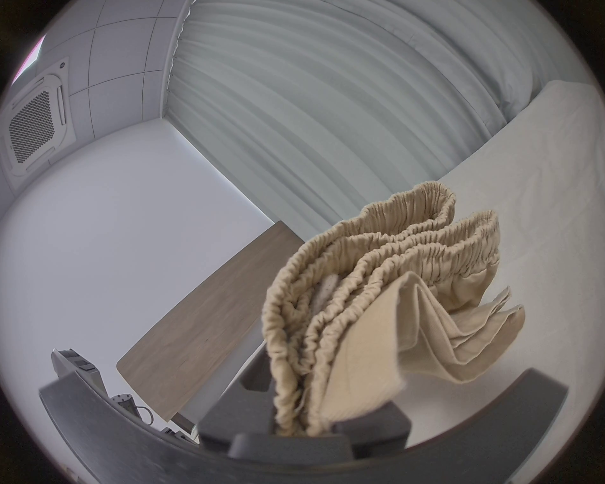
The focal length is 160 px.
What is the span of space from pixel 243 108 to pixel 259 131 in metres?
0.234

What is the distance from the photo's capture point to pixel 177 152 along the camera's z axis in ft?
4.168

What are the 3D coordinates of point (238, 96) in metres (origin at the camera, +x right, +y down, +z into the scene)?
(-0.450, -1.026, 0.891)

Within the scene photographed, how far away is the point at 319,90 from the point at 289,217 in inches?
34.87

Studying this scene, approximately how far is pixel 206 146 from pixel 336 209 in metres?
1.325

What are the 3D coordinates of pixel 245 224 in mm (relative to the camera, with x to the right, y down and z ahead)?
(-461, -141, 1289)

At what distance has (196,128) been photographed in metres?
1.213

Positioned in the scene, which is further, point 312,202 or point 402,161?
point 312,202

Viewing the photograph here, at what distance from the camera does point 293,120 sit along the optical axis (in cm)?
85.4

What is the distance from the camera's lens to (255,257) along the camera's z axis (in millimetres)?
1121

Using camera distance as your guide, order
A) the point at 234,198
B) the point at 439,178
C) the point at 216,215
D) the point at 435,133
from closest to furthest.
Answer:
1. the point at 435,133
2. the point at 439,178
3. the point at 216,215
4. the point at 234,198

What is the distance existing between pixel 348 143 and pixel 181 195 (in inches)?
50.14

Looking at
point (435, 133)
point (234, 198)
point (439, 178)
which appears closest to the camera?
point (435, 133)

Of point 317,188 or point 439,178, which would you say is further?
point 317,188

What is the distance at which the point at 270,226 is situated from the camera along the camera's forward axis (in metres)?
1.401

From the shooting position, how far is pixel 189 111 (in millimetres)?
1145

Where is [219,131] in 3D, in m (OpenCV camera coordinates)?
(-0.699, -0.928, 1.139)

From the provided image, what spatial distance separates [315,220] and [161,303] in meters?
1.135

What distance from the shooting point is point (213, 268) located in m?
0.997

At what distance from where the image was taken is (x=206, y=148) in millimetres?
1291

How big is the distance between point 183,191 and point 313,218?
1.084 m

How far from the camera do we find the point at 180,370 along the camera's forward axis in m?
0.581

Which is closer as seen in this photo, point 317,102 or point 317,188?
point 317,102
